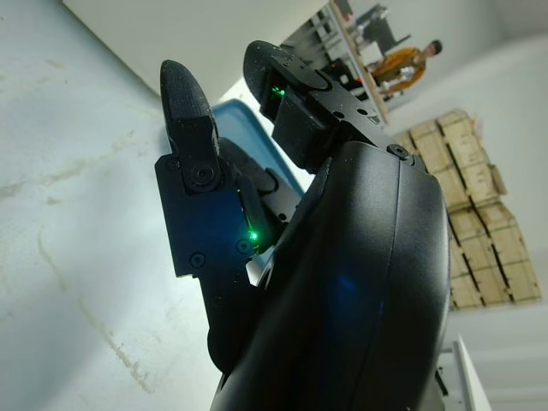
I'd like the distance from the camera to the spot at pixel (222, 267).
Approximately 79 millimetres.

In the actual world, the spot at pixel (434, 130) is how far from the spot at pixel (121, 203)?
Estimated: 3280 millimetres.

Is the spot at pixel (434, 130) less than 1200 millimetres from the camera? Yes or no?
no

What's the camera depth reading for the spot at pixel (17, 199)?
Estimated at 129 millimetres.

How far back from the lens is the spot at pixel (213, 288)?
Roughly 78 millimetres.

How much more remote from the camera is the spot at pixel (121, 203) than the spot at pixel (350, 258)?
Something like 105 millimetres.

